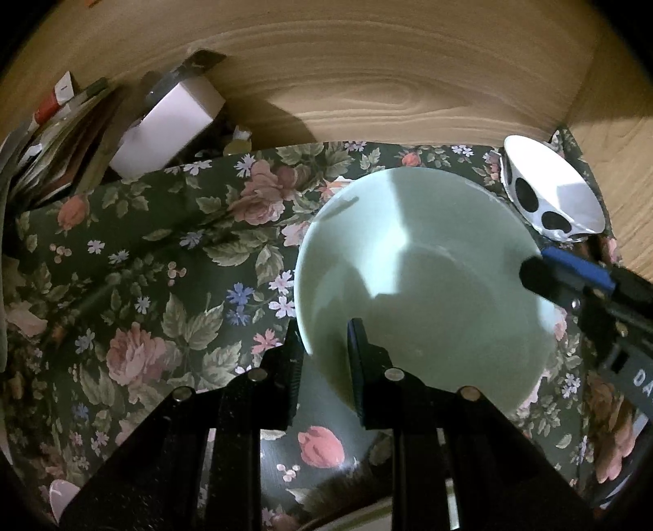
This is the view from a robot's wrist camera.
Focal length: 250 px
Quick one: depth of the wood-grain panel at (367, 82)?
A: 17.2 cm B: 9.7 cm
A
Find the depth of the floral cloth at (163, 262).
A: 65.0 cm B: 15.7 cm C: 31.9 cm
B
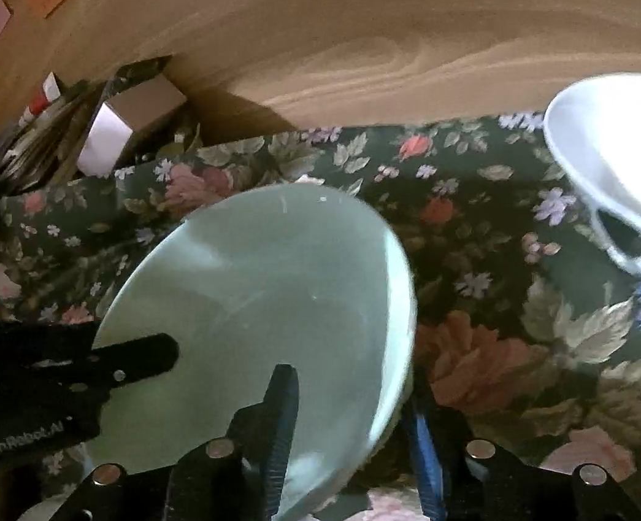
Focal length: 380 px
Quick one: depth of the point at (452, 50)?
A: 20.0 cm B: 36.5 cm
A
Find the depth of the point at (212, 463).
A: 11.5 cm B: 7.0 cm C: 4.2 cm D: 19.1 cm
B
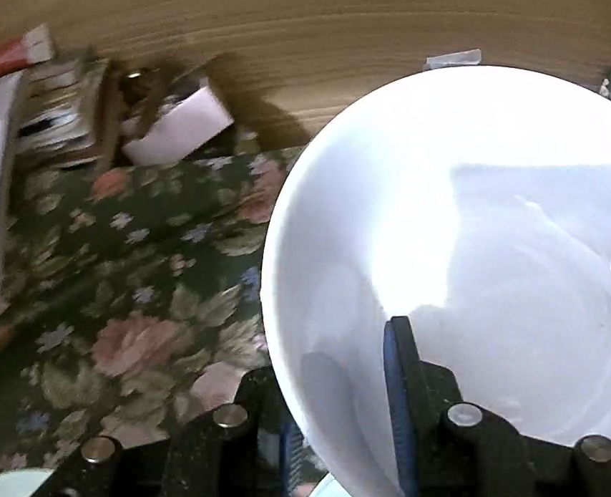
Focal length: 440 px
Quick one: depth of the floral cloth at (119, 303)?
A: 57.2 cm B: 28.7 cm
B
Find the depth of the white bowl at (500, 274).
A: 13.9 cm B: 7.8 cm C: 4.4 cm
A
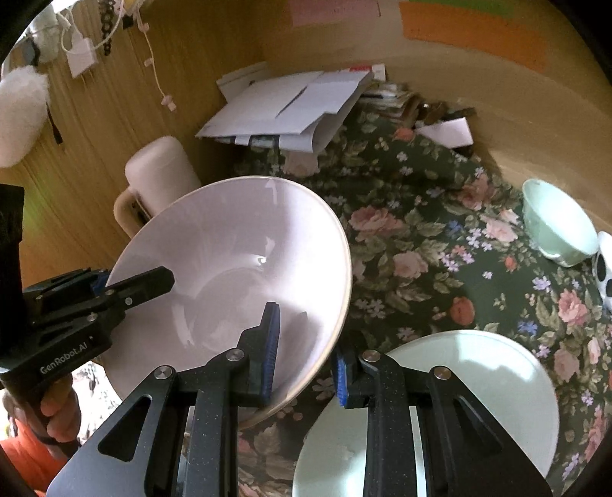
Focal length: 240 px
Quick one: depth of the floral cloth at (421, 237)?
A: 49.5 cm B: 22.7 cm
B
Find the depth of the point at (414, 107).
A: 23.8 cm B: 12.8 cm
A
